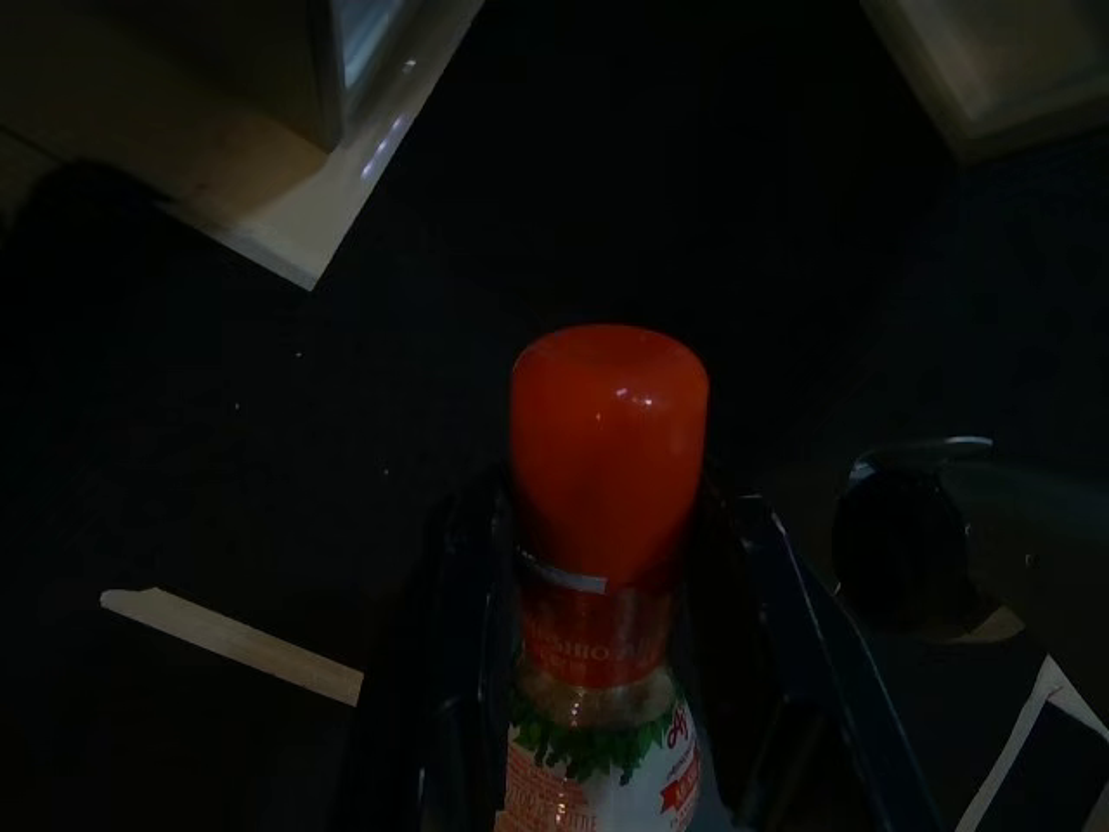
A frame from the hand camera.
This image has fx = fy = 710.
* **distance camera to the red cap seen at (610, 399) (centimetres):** 7.9
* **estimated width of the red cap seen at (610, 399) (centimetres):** 2.4
